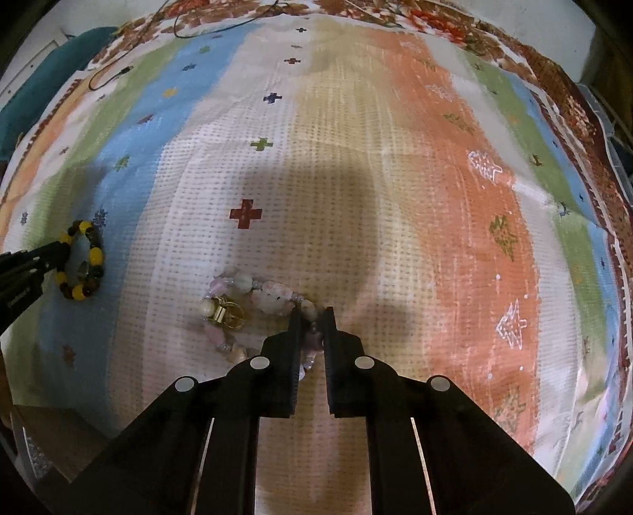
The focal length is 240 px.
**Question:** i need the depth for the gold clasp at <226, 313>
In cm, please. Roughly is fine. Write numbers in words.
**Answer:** Twelve centimetres.

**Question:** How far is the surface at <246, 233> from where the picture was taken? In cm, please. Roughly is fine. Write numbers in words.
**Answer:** Fourteen centimetres.

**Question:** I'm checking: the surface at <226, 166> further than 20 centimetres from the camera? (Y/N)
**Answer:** N.

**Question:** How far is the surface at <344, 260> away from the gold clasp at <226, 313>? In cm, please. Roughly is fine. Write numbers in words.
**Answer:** Seven centimetres.

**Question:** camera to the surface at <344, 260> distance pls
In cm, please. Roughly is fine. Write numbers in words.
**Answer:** Thirteen centimetres.

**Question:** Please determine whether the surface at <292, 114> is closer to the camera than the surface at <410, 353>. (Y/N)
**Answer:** N.

